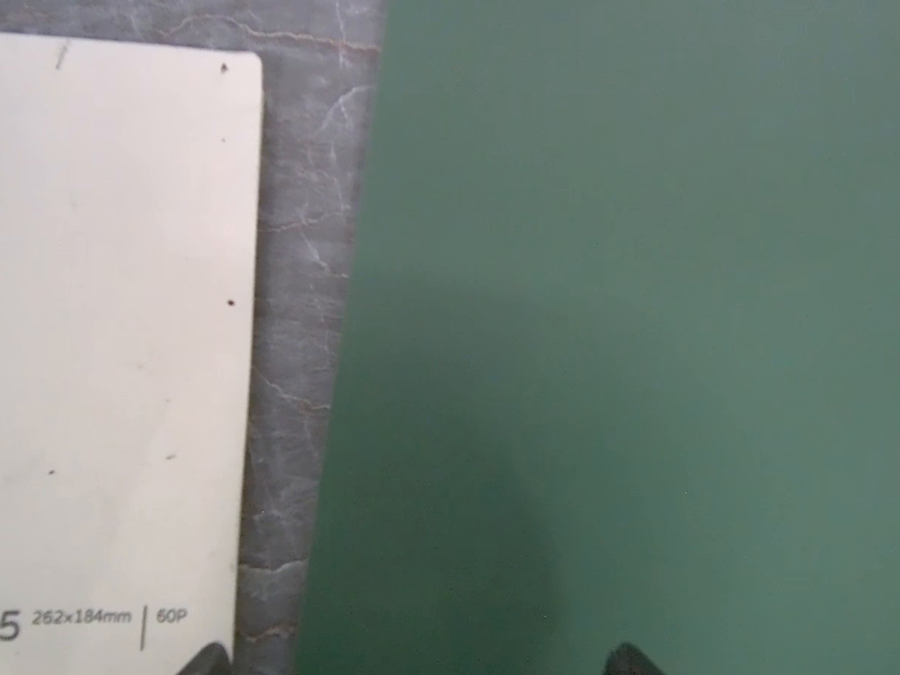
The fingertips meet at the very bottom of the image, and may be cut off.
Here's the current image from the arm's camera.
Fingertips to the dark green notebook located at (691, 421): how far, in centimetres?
I estimate 8.2 cm.
